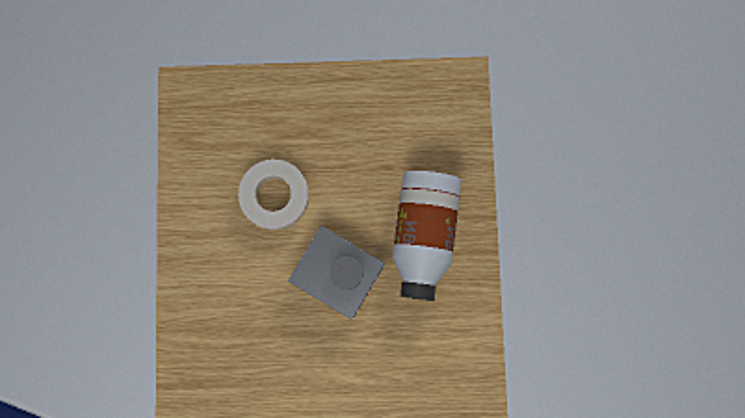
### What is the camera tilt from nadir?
6 degrees

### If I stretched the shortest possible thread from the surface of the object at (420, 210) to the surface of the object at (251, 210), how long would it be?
8.2 centimeters

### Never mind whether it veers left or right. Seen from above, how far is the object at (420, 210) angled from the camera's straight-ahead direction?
10 degrees

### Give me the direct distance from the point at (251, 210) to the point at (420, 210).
15.2 centimeters

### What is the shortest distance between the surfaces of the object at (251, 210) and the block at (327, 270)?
2.2 centimeters

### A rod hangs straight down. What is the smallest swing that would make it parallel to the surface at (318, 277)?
90 degrees

